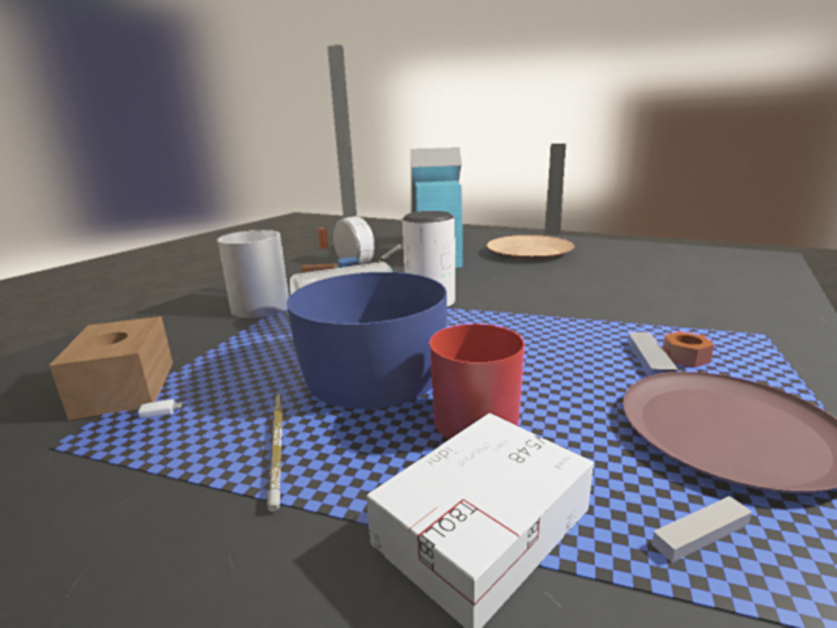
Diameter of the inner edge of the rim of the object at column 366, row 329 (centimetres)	14.4
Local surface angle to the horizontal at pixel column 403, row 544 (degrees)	90
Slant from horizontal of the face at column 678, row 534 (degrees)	0
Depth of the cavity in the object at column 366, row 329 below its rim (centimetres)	7.7
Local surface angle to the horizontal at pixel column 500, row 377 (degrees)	89
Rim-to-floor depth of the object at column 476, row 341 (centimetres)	6.8
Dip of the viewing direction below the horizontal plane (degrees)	21
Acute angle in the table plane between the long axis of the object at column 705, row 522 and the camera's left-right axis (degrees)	24
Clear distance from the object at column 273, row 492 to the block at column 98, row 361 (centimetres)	11.1
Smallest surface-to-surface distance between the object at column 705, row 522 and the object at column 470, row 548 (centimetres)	3.8
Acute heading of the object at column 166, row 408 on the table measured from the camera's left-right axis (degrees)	14
